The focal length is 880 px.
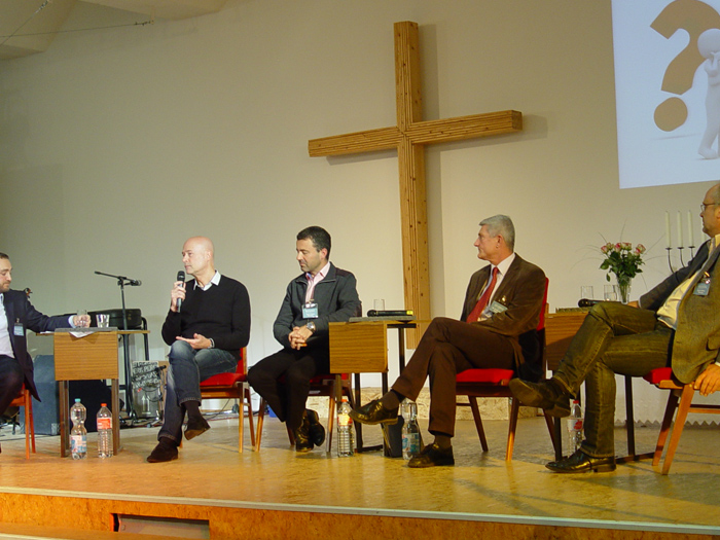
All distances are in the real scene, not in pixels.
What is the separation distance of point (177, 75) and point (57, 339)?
3.72 m

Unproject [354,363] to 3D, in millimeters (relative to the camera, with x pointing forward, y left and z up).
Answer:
(4165, 27, -442)

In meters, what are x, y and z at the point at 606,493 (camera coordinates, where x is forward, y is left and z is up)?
(3.00, -0.84, -0.76)

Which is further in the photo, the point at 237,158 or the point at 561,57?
the point at 237,158

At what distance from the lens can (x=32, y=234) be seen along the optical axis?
28.9 feet

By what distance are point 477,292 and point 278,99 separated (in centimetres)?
353

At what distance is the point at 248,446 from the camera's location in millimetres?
4838

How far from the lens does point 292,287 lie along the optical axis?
479 cm

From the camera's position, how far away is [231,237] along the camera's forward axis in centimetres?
742

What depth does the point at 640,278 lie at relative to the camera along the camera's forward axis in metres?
5.60

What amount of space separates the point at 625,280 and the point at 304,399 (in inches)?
66.9

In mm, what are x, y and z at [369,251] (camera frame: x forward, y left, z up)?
(6703, -74, 141)

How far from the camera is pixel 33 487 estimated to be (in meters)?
3.69

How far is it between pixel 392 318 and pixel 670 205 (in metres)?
2.32

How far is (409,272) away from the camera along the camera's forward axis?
6.22 meters

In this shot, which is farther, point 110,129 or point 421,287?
point 110,129

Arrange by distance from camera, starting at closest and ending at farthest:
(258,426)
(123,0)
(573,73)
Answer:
(258,426), (573,73), (123,0)

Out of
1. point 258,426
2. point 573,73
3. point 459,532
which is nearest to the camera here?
point 459,532

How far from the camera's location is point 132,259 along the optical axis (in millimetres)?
8044

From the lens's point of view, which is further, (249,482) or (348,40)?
(348,40)

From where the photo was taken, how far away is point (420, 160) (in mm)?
6340

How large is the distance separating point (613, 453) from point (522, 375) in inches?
23.0

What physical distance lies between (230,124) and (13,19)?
265cm
